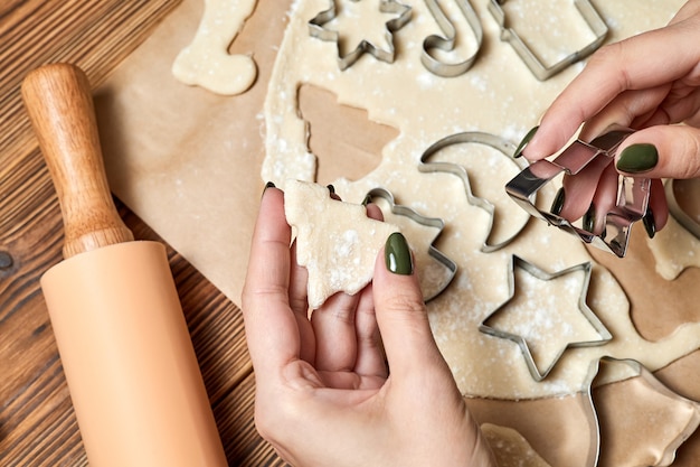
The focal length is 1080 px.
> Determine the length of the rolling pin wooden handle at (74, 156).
9.0 cm
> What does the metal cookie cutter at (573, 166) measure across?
4.7 cm
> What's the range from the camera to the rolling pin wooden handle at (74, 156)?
51.7 cm
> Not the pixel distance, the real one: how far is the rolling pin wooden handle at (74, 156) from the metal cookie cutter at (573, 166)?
23.5 cm
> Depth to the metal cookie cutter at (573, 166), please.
45.6 cm
